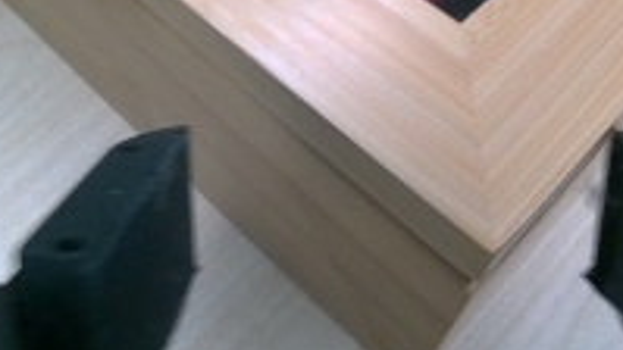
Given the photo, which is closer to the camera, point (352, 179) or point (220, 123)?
point (352, 179)

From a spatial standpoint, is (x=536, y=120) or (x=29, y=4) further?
(x=29, y=4)

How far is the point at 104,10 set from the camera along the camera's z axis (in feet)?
0.424

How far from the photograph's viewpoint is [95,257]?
0.070 metres

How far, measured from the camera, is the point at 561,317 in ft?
0.528

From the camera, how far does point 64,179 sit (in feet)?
0.593

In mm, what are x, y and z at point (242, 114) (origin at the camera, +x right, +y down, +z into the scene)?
(-11, -10, 110)

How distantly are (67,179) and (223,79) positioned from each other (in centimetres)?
9.2

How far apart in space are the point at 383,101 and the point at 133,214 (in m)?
0.034

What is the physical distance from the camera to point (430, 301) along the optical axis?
10.5 centimetres

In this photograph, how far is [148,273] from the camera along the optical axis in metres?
0.083

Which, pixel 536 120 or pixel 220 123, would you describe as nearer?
pixel 536 120

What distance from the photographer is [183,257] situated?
9.6cm

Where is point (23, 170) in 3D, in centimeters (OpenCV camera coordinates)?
(-7.6, -0.1, 18.2)

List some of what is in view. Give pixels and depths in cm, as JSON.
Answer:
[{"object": "box", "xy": [305, 35], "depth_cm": 9.3}]

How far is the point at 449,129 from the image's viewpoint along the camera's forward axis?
86 millimetres

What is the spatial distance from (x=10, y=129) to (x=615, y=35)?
0.157 metres
